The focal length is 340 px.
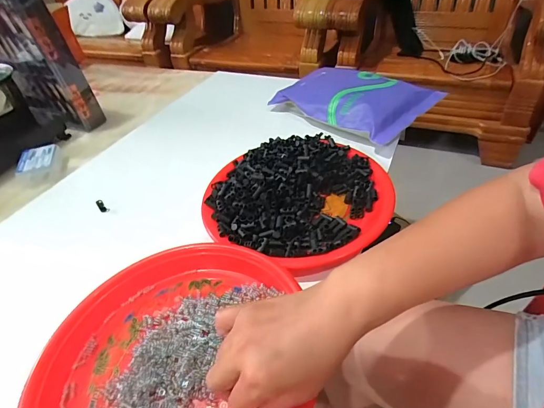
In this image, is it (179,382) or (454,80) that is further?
(454,80)

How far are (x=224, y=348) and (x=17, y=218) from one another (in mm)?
490

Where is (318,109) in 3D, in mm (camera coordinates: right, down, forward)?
(90, -179, 628)

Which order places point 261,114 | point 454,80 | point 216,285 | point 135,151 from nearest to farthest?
point 216,285 < point 135,151 < point 261,114 < point 454,80

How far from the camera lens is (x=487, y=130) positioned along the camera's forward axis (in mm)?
1228

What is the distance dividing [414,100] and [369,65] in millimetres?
824

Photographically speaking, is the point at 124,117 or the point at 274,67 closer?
the point at 124,117

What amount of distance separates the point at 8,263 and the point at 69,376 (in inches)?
12.72

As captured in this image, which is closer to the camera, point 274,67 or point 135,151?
point 135,151

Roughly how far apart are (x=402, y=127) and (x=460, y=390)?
39.3 cm

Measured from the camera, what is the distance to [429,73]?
4.013ft

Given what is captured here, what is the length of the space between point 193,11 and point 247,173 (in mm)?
1531

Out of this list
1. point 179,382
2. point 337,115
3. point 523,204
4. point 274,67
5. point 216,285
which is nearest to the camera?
point 523,204

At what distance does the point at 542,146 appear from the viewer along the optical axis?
1.250 m

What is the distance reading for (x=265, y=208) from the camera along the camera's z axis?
45.1cm

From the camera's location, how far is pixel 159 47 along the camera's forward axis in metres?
1.636

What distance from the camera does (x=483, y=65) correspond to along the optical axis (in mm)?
1122

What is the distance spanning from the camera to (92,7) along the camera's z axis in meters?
2.058

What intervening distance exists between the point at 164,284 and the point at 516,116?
4.185ft

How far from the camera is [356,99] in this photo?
0.592 m

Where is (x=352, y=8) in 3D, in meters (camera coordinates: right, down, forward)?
(0.278, -0.664, 1.114)

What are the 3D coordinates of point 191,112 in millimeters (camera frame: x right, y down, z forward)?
(-188, -220, 820)

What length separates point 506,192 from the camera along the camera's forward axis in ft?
0.922
